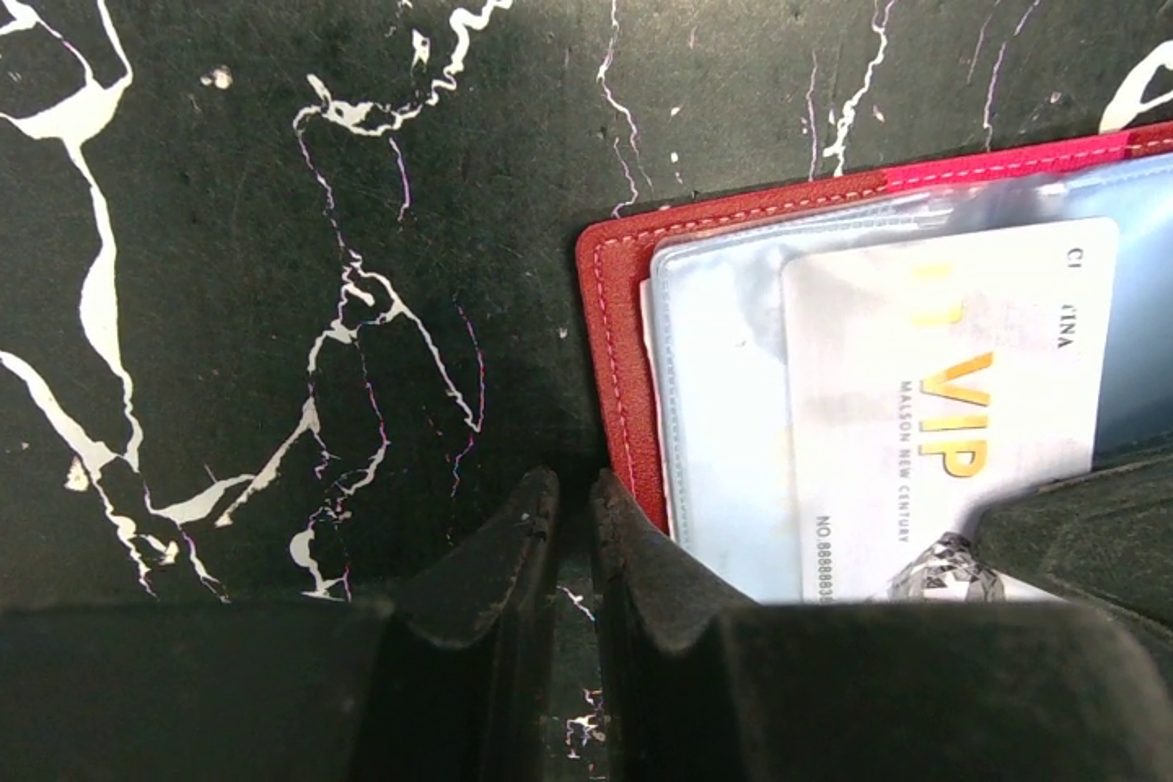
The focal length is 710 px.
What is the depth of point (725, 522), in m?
0.148
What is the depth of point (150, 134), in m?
0.113
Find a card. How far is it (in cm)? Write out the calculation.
Position in the image: (948, 326)
Edges: (791, 423), (1096, 406)
Apparent size = √((1096 − 791)² + (423 − 406)²) = 305 px
Physical size ≈ 5.7 cm
Distance = focal length × physical size ÷ apparent size = 710 × 5.7 ÷ 305 = 13.3 cm
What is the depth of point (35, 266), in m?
0.120
